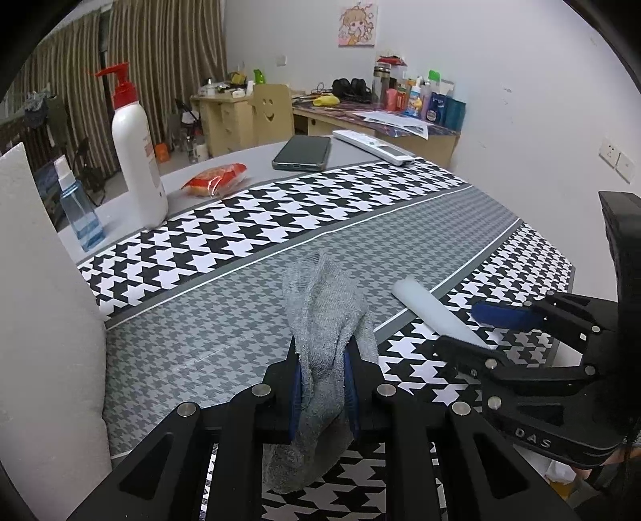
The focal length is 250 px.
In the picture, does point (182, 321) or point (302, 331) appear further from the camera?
point (182, 321)

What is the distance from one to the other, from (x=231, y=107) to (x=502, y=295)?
5.872 ft

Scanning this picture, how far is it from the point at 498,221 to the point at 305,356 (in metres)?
0.345

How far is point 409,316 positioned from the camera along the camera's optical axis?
0.172m

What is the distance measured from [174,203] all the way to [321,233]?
20.3cm

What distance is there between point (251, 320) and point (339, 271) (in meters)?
0.073

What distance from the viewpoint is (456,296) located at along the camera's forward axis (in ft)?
0.615

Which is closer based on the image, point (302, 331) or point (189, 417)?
point (189, 417)

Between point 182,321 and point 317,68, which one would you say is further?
point 317,68

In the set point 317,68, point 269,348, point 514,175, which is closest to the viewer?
point 269,348

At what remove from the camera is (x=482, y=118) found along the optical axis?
699mm

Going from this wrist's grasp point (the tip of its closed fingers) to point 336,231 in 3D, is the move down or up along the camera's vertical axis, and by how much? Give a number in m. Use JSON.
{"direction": "up", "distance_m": 0.080}

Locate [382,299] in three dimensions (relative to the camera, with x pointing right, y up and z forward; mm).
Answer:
(45, -15, 183)

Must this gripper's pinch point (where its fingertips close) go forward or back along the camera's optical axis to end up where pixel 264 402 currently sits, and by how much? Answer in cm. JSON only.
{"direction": "back", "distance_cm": 5.9}

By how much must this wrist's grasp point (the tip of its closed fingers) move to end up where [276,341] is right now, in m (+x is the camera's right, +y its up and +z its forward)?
(-0.030, -0.006, 0.024)

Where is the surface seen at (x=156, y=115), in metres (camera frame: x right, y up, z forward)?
(-2.207, 2.174, 2.165)

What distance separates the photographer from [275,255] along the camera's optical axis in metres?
0.208

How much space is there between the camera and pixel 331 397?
103 mm

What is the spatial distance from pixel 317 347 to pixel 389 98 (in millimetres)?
1146

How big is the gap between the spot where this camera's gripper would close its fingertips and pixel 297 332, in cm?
3.2

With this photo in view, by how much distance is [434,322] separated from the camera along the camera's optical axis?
16.3 centimetres

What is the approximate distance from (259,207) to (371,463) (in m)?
0.256

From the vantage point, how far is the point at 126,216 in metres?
0.251

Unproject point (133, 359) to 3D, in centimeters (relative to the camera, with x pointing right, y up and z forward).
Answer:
(-13.5, -5.8, 13.2)

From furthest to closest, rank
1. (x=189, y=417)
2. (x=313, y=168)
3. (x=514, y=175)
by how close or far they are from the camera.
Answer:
(x=514, y=175)
(x=313, y=168)
(x=189, y=417)

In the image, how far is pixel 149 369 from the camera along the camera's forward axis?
0.425ft

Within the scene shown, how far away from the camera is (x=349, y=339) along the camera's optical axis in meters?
0.111
